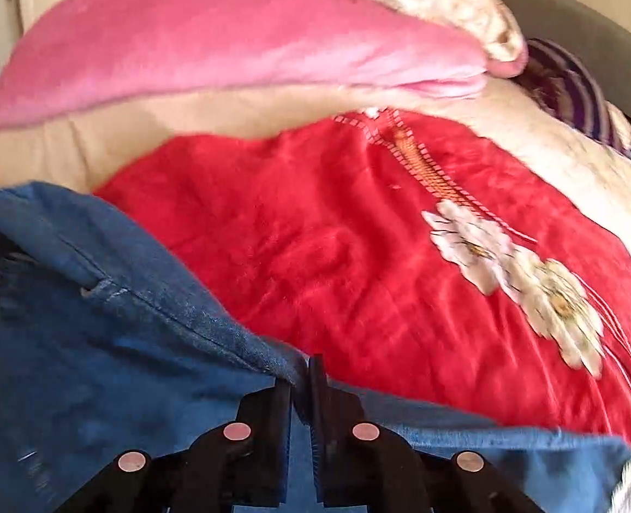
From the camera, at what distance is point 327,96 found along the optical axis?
497 mm

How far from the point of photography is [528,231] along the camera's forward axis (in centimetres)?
30.5

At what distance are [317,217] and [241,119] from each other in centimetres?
24.3

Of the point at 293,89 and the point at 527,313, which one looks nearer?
the point at 527,313

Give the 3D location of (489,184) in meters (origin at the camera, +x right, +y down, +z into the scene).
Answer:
(0.204, -0.087, 0.351)

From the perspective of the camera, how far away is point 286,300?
19.7 cm

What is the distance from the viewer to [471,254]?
257 millimetres

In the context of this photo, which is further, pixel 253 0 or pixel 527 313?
pixel 253 0

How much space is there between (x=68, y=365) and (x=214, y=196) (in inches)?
6.13

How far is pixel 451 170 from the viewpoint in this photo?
35.3 cm

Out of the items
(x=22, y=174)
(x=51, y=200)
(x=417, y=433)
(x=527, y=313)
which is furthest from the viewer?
(x=22, y=174)

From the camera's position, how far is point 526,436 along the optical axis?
0.137 m

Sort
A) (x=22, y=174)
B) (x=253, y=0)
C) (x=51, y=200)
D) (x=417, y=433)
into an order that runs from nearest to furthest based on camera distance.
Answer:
1. (x=417, y=433)
2. (x=51, y=200)
3. (x=22, y=174)
4. (x=253, y=0)

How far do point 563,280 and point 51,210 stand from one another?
0.411 meters

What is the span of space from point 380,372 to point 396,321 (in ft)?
0.115

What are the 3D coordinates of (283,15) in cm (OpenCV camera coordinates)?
(-4.7, -40.9, 45.9)

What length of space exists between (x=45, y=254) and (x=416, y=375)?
21.7 centimetres

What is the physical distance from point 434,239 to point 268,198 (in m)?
0.132

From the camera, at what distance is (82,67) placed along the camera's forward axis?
37.3 centimetres

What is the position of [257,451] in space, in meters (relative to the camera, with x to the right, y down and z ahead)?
(-0.013, 0.046, 0.070)

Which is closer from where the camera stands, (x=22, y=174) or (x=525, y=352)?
(x=525, y=352)

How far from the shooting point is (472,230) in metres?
0.282

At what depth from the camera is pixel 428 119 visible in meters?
0.443
